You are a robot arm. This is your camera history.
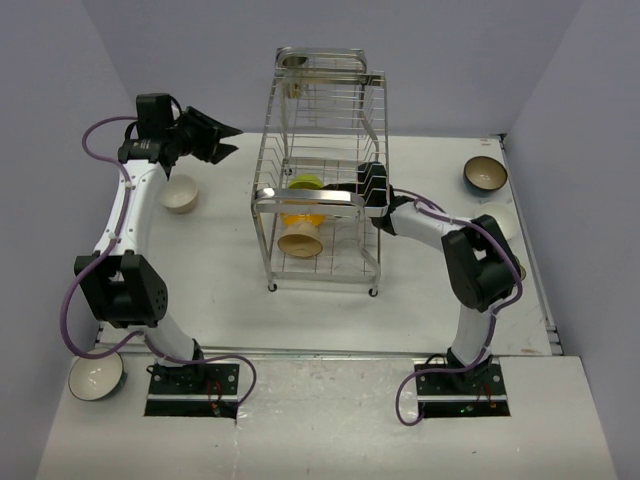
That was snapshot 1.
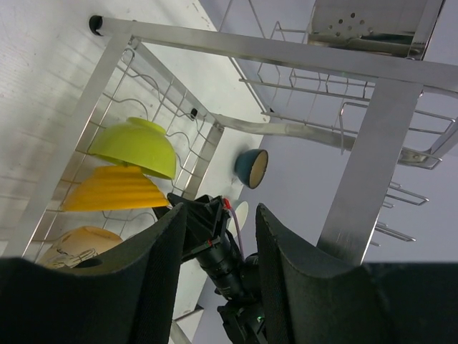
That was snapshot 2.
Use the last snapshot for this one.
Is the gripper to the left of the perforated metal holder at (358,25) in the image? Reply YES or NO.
YES
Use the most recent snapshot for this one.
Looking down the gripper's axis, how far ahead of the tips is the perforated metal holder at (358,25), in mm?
The perforated metal holder at (358,25) is 159 mm ahead.
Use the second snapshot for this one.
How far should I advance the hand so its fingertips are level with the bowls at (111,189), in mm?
Estimated 117 mm.
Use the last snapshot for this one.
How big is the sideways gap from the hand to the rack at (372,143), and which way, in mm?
Close to 106 mm to the right.
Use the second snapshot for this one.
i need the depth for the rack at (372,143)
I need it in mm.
Maybe 195 mm.
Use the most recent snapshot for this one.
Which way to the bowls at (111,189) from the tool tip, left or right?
Confirmed: left.
